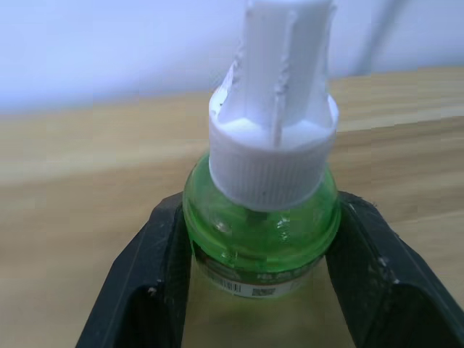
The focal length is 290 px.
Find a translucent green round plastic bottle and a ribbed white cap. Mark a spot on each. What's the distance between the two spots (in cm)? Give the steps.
Translucent green round plastic bottle: pixel (257, 254), depth ≈ 6.6 cm
Ribbed white cap: pixel (250, 115), depth ≈ 5.4 cm
Gap across the image ≈ 3.0 cm
Depth gap = 6.6 − 5.4 = 1.2 cm
Distance = √(gap across the image² + depth gap²) = √(3.0² + 1.2²) = 3.2 cm
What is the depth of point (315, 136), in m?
0.055
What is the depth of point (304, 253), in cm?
6.8
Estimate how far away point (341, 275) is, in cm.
7.4
